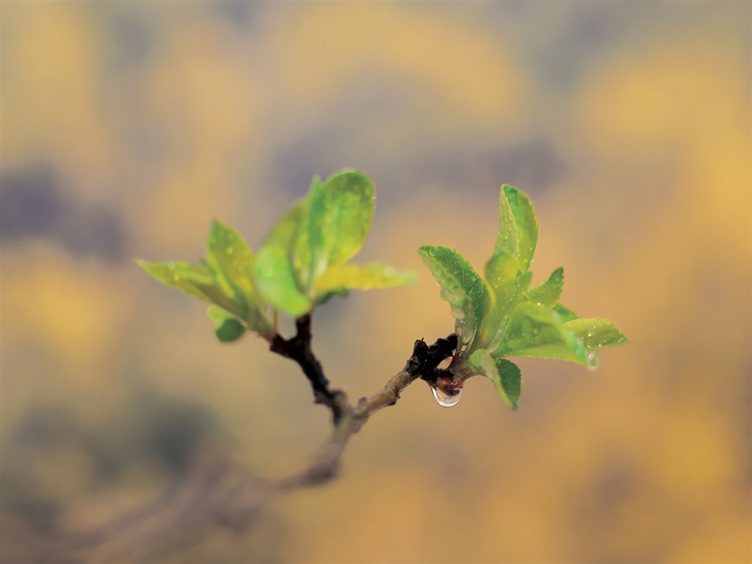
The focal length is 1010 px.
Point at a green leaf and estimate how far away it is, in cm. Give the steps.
Position in the image: (335, 223)
Edges: (306, 288), (357, 172)
Size in the image = √((357 - 306)² + (288 - 172)²) = 127 px
Actual size ≈ 1.7 cm
Depth = focal length · actual size / size in the image = 1010 · 1.7 / 127 = 13.5 cm
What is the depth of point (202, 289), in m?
0.14
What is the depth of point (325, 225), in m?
0.14
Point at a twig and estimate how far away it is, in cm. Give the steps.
Position in the image: (368, 408)
Edges: (279, 491), (455, 335)
Size in the image = √((455 - 279)² + (491 - 335)²) = 235 px
Actual size ≈ 3.1 cm
Depth = focal length · actual size / size in the image = 1010 · 3.1 / 235 = 13.3 cm
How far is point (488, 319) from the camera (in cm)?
15.0
